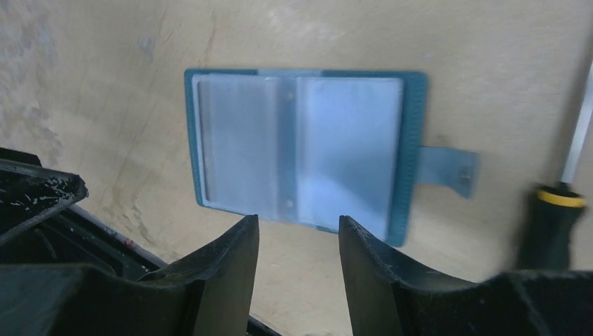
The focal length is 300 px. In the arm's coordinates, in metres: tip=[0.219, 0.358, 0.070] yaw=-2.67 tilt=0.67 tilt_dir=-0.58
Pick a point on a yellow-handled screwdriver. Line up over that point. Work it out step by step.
Yellow-handled screwdriver: at (556, 204)
Where the gripper would land: (326, 196)
Gap right in the image ≈ 0.116 m
Gap up in the image ≈ 0.012 m, ignoring height (the point only appears below the landing spot because of the viewpoint)
Image right, in the arm's axes = (cos(yaw), sin(yaw)) = (cos(-2.67), sin(-2.67)) = (-0.891, -0.454)
Image up, in the arm's axes = (-sin(yaw), cos(yaw)) = (0.454, -0.891)
Move = gap right × image right + gap up × image up = 0.116 × (-0.891, -0.454) + 0.012 × (0.454, -0.891) = (-0.098, -0.063) m
New position = tip + move = (0.219, 0.358) + (-0.098, -0.063) = (0.121, 0.295) m
Length of the move = √((-0.098)² + (-0.063)²) = 0.117 m
Lined up to begin with (within 0.02 m)? 0.117 ≥ 0.02, so no
